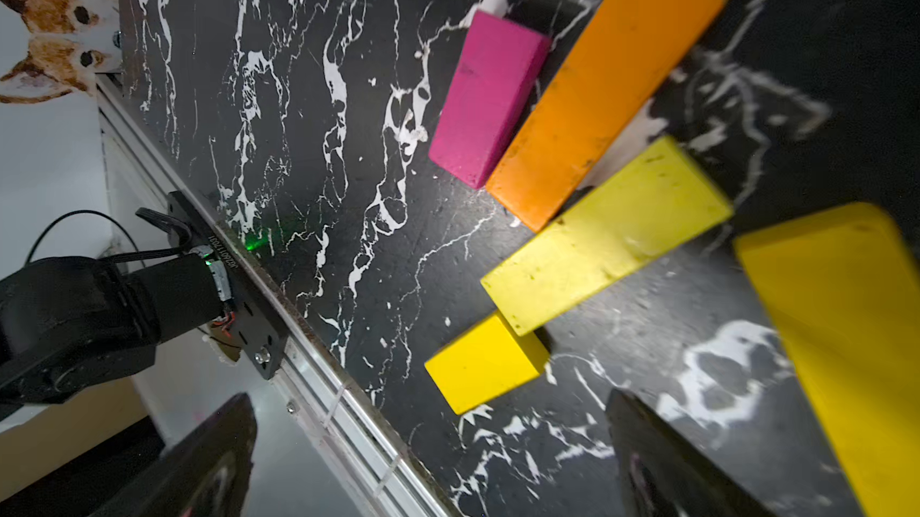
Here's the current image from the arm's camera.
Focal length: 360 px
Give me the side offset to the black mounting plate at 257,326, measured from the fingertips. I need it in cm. 15.6 cm left
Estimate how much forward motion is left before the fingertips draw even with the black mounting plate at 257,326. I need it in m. 0.173 m
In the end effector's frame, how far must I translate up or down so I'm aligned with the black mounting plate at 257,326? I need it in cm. 13.9 cm down
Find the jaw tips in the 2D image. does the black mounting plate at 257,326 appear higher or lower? higher
